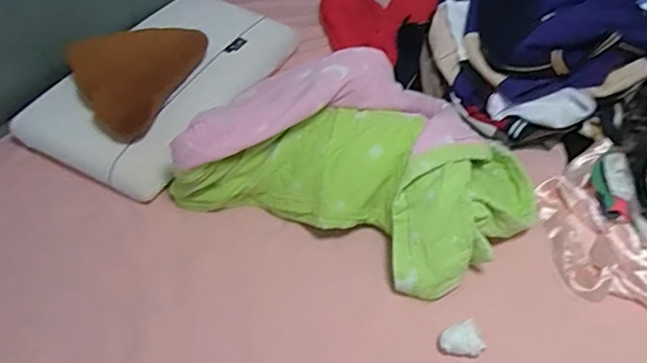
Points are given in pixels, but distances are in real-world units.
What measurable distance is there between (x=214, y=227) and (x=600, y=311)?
80.1 cm

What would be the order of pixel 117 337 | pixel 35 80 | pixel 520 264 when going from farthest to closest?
1. pixel 35 80
2. pixel 520 264
3. pixel 117 337

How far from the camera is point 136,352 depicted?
98.4cm

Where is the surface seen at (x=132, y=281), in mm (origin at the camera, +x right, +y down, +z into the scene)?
(-388, 204, 1097)

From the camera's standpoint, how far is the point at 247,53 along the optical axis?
144.8 cm

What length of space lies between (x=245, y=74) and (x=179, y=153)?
0.428 m

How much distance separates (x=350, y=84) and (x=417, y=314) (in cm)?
47.9

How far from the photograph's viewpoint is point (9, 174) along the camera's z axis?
49.65 inches

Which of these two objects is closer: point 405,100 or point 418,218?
point 418,218

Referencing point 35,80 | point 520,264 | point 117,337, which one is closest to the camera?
point 117,337

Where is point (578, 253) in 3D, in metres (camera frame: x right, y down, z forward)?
(0.527, 0.148, 1.113)

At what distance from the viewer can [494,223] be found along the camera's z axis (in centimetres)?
104.7

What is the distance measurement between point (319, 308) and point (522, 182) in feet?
1.822

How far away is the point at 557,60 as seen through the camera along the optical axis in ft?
3.961

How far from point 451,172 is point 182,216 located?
589mm

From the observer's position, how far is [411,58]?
1403mm

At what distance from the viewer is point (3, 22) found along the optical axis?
1377mm

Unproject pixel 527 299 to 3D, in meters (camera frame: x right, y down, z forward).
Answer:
(0.406, 0.235, 1.071)

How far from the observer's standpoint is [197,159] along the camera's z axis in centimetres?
106.0

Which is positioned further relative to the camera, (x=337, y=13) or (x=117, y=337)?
(x=337, y=13)

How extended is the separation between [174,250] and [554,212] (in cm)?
82.8

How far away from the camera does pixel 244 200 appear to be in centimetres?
118.2
